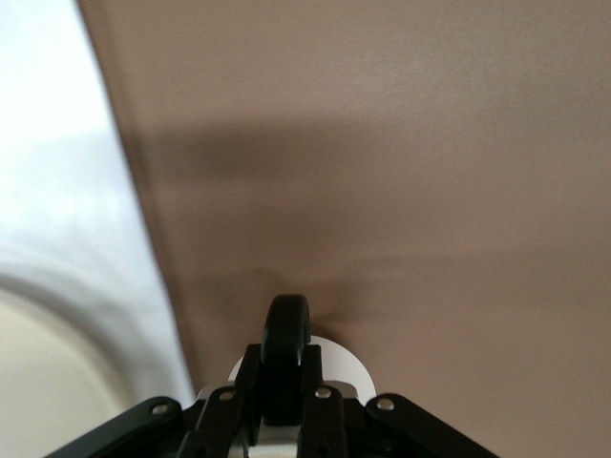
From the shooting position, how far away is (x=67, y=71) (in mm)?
192

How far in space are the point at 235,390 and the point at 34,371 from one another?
199mm

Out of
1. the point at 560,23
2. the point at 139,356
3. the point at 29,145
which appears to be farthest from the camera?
the point at 139,356

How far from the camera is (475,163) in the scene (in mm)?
196

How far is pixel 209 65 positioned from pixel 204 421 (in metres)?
0.165

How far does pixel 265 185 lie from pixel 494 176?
0.124 metres

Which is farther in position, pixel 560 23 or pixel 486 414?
pixel 486 414

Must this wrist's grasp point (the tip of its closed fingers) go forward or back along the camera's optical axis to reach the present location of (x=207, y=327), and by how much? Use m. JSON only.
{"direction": "forward", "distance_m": 0.067}

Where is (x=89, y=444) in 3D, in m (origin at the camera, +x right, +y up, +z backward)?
(-0.056, -0.055, -0.094)

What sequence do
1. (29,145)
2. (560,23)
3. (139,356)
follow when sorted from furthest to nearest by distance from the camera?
(139,356)
(29,145)
(560,23)

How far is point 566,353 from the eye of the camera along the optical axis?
8.85 inches

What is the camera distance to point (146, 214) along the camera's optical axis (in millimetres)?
212

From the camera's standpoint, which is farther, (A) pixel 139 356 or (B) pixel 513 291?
(A) pixel 139 356

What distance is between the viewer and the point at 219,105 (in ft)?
0.638

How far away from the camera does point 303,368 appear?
137 mm

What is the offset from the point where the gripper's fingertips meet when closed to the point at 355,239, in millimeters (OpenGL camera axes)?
(38, 54, -47)

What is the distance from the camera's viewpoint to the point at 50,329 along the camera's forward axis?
227 millimetres

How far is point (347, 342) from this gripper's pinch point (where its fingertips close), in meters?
0.075

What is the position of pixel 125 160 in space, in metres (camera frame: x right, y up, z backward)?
(-0.102, 0.039, -0.205)

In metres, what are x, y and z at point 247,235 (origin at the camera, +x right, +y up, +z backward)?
(-0.035, -0.003, -0.214)

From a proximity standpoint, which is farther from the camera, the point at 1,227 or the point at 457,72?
the point at 1,227

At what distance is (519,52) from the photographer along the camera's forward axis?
0.593 ft

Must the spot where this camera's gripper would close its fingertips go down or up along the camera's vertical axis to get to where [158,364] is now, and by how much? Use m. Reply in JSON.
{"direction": "down", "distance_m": 0.027}

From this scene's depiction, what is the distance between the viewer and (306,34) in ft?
0.601

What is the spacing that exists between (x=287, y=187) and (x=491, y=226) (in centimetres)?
11.5

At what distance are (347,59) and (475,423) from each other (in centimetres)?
23.9

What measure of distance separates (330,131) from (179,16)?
0.095m
